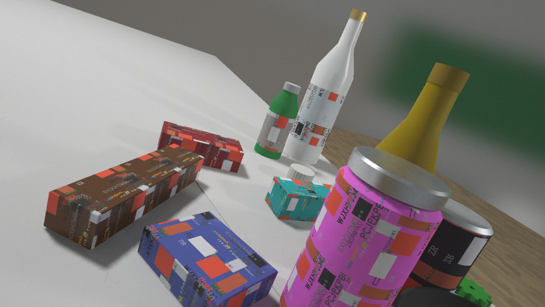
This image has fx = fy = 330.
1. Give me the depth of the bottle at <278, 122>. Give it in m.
approx. 0.601 metres
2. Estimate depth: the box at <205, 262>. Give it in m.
approx. 0.260 metres
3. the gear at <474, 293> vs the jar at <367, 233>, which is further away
the gear
